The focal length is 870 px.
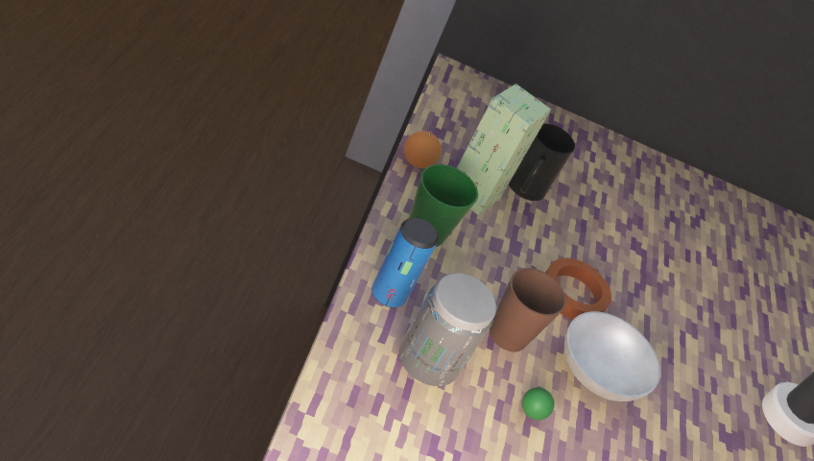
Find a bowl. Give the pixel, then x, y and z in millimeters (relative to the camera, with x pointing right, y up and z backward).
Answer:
[610, 357], at (300, -187, -1274)

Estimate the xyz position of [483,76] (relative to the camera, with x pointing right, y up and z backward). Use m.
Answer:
(0.149, 0.302, -1.695)

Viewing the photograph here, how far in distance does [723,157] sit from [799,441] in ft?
2.053

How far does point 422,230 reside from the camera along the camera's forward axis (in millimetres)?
1131

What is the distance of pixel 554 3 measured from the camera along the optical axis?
1.583 m

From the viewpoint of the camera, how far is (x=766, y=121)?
1632 millimetres

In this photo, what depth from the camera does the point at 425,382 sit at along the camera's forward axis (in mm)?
1123

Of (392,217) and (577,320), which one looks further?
(392,217)

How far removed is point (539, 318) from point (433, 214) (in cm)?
22.2

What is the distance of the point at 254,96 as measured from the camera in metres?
2.746

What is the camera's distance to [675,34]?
156.6 centimetres

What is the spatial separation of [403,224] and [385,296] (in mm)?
116

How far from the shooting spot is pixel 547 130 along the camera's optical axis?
145.6cm

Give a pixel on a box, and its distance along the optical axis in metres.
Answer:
(501, 143), 1.313 metres

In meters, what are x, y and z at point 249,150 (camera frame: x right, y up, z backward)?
(-0.468, 0.238, -2.566)

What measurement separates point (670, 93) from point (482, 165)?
0.505 metres

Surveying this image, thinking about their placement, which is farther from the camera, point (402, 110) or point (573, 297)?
point (402, 110)

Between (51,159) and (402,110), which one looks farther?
(402,110)

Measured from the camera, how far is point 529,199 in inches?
57.97
